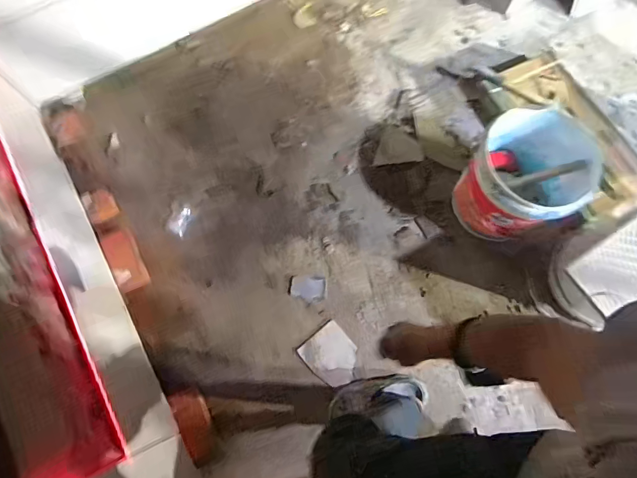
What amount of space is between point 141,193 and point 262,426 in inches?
36.07

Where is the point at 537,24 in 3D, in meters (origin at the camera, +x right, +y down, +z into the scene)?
(0.929, -0.907, 1.615)

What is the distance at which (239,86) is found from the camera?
63.60 inches

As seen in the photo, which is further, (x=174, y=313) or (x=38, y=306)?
(x=174, y=313)

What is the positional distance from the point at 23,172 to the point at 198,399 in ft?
2.779

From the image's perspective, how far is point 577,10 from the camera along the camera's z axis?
63.65 inches

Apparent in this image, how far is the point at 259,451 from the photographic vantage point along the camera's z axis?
1190 mm

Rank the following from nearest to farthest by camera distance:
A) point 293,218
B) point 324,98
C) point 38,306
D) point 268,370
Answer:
1. point 38,306
2. point 268,370
3. point 293,218
4. point 324,98

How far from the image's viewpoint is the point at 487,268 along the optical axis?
4.354ft

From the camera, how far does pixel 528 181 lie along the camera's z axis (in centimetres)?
120.5

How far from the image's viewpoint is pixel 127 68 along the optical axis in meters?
1.557

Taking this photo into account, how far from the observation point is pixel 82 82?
1.673 meters

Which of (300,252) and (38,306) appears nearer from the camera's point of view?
(38,306)

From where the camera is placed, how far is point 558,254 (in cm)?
125.5

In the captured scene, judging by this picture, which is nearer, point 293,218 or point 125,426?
point 125,426

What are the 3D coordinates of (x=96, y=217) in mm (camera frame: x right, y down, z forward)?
(-772, -75, 1421)

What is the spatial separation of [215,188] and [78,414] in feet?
2.767

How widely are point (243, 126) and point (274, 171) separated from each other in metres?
0.228

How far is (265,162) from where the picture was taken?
57.45 inches

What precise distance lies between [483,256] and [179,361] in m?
1.060

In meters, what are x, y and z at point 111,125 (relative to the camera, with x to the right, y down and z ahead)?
(-0.822, -0.454, 1.618)

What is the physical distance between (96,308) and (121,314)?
0.277 feet

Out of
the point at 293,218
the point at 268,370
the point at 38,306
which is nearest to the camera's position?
the point at 38,306
